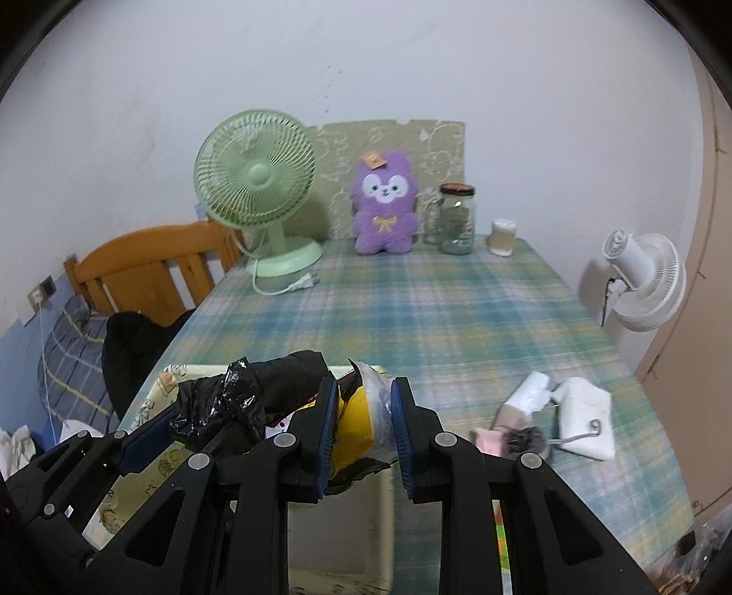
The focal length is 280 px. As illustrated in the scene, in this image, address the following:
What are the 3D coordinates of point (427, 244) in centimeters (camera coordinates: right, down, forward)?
(14.4, -15.9, 61.2)

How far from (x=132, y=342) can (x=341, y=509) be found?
787 millimetres

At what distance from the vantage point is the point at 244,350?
36.9 centimetres

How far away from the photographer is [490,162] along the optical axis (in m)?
0.538

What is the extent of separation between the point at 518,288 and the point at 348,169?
1.430 feet

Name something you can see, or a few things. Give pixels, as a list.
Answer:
- glass jar (456, 220)

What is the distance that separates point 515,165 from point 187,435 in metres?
0.743

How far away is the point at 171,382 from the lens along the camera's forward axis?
0.683 ft

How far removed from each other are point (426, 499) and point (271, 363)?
11.1cm

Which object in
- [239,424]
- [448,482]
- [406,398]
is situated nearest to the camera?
[448,482]

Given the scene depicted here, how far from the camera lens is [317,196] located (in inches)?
24.19

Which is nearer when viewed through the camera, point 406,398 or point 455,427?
point 406,398

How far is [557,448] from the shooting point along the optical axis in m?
0.208

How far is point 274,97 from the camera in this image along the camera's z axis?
46.7cm

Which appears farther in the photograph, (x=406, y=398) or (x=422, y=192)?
(x=422, y=192)

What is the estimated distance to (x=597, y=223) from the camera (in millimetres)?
575

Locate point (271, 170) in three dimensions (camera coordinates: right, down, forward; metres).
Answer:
(-0.148, -0.232, 0.395)

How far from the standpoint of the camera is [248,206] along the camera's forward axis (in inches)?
16.49
